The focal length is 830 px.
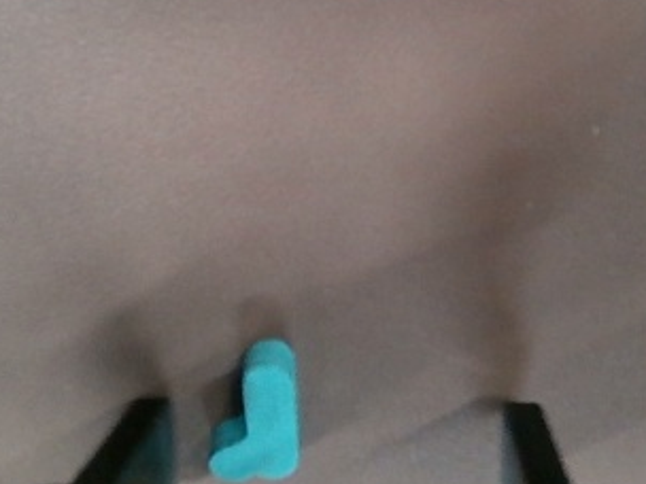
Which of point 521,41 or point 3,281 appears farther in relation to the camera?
point 3,281

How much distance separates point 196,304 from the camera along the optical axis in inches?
5.80

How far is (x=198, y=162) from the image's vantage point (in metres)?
0.134

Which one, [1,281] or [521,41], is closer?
[521,41]

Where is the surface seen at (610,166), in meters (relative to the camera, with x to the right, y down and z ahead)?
(0.049, -0.013, 0.134)

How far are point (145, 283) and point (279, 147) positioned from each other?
3.4 cm

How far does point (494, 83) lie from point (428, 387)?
60mm

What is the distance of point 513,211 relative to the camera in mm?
138

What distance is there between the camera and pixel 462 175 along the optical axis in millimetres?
135

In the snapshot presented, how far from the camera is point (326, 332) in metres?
0.150

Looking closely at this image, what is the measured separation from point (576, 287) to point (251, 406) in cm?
6.1

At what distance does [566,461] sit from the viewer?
0.165 m

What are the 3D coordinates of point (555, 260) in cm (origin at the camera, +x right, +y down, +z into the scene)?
(4.1, 0.3, 14.3)

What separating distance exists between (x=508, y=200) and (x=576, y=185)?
0.039 feet

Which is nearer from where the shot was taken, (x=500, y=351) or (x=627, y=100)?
(x=627, y=100)

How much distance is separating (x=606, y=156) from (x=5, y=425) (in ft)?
0.386

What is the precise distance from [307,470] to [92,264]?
58 mm

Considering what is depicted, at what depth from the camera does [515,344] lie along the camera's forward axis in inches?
5.96

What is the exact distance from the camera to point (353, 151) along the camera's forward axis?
13.3 cm

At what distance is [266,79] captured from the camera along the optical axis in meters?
0.128

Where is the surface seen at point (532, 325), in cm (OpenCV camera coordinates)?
(3.8, 1.5, 14.9)
